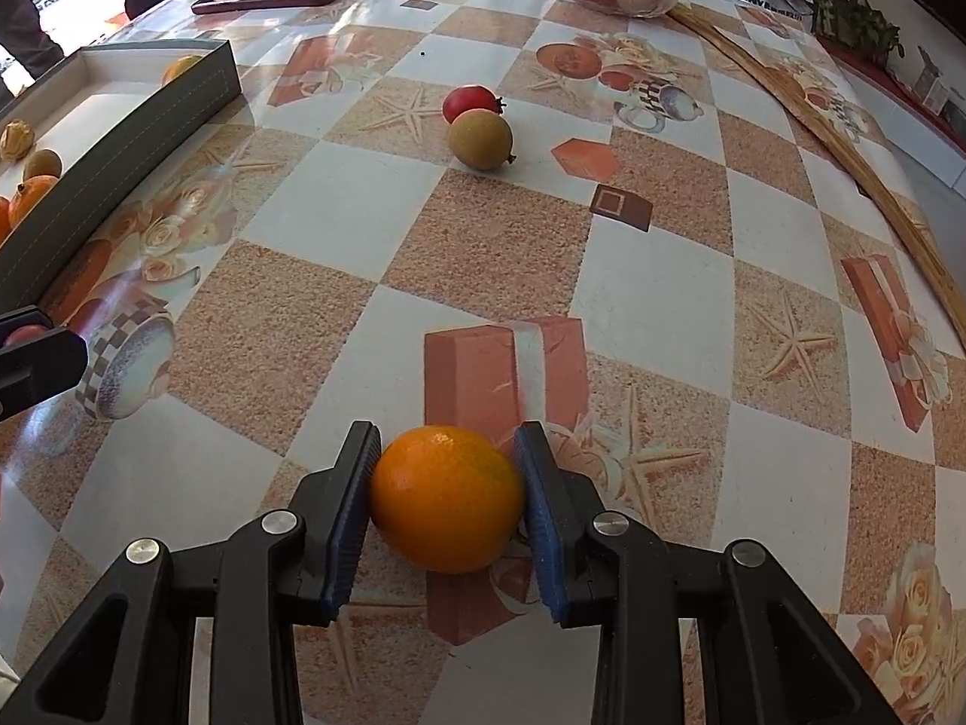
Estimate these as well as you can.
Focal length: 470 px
The estimated width of the brown fruit @ (x=481, y=139) is 26 mm.
Looking at the orange @ (x=448, y=500) and the brown fruit @ (x=481, y=139), the one further back is the brown fruit.
